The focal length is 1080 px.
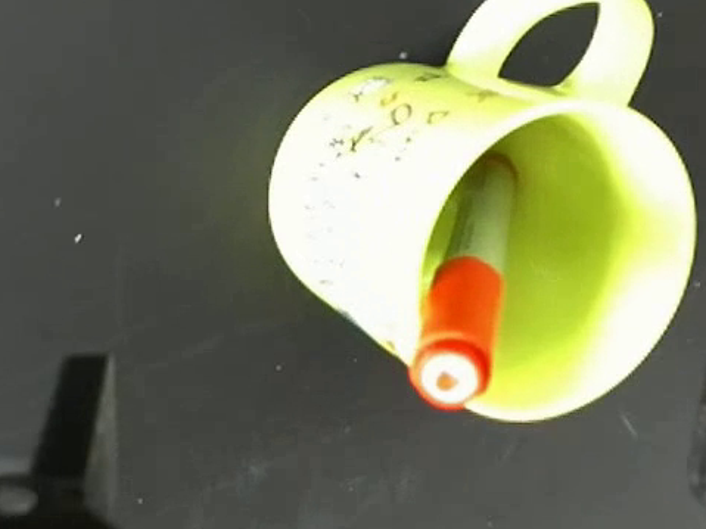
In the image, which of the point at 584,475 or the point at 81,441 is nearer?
the point at 81,441

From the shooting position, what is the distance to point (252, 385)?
0.37 metres

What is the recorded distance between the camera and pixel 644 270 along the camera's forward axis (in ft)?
1.01

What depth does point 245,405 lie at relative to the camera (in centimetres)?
37.3

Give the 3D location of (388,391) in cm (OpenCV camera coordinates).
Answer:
(1.2, 4.6, 39.7)

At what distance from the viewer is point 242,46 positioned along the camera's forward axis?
1.105ft

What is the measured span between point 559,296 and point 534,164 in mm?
43

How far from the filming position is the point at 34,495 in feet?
0.37

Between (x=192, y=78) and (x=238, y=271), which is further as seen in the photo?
(x=238, y=271)

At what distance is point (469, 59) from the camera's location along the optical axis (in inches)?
14.54

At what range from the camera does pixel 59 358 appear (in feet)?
1.11

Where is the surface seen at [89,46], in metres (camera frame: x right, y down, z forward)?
(-0.079, -0.065, 0.315)

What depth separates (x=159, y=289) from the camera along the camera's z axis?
0.35 m

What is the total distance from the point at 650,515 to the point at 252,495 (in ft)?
0.60

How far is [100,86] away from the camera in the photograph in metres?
0.32

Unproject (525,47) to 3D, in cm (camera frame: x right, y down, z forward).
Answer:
(5.8, -7.4, 38.2)

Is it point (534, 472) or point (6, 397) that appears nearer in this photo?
point (6, 397)

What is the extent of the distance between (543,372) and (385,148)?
7.6 cm

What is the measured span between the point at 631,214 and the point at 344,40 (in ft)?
0.35

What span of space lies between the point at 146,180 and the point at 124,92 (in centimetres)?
2.9

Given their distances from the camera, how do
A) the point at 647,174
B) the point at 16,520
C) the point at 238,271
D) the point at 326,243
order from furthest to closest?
the point at 238,271 > the point at 326,243 > the point at 647,174 > the point at 16,520

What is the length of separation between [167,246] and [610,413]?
201mm

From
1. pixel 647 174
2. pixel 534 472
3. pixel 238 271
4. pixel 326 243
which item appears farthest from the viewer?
pixel 534 472
